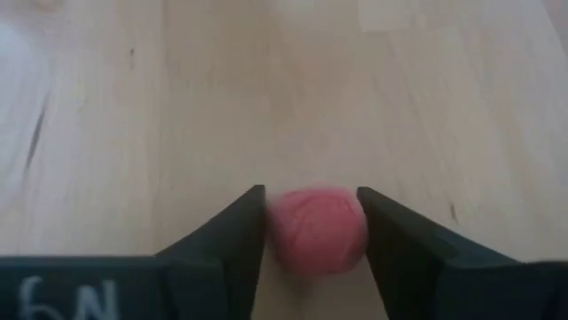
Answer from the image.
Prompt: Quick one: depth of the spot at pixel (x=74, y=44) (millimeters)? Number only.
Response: 131

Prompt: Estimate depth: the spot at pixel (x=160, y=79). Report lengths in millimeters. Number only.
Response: 126

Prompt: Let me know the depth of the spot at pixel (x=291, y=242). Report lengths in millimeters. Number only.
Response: 84

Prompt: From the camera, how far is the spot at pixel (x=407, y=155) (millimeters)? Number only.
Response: 118

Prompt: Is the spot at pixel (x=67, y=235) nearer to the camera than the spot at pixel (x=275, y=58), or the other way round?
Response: spot at pixel (x=67, y=235)

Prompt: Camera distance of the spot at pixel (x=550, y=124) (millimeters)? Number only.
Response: 123

